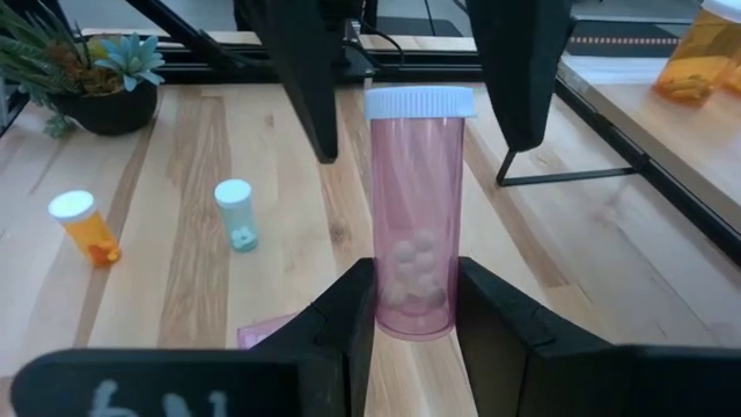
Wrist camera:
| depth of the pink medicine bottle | 9.2 cm |
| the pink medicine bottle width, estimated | 2.3 cm |
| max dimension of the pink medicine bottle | 6.3 cm |
